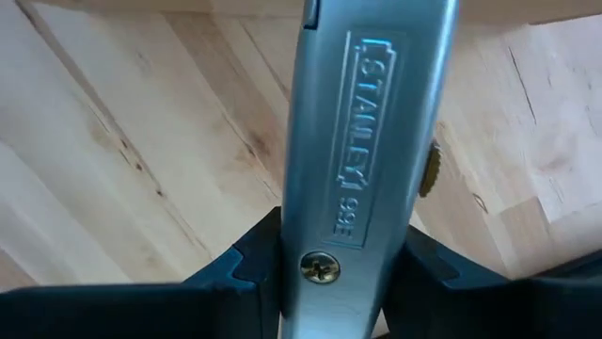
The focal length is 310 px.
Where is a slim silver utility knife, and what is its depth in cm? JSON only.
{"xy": [372, 47], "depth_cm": 5.6}
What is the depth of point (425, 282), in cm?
6.5
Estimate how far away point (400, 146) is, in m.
0.061
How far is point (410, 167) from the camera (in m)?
0.063
